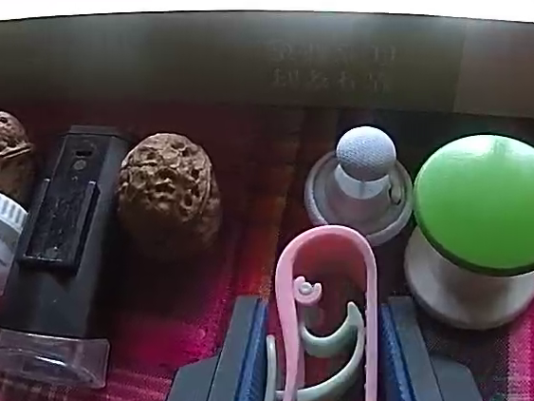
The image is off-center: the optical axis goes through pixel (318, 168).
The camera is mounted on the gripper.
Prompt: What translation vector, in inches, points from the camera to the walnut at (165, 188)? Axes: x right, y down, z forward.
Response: (-1.4, 0.2, 5.1)

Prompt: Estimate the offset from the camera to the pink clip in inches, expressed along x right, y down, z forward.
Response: (0.1, 0.7, 4.9)

